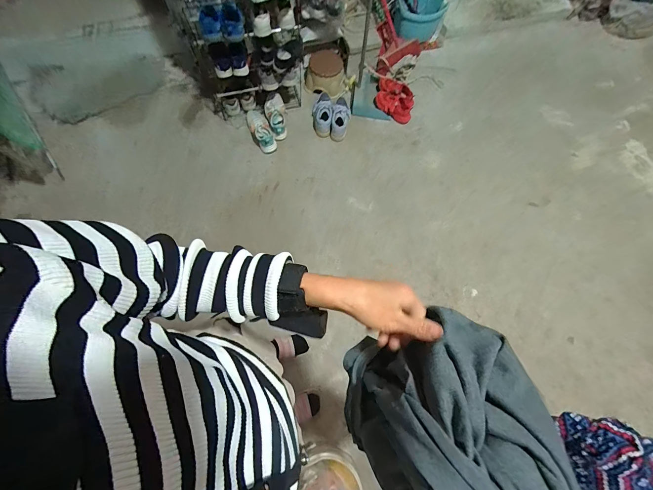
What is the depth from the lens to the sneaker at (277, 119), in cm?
156.7
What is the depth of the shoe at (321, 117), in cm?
159.5
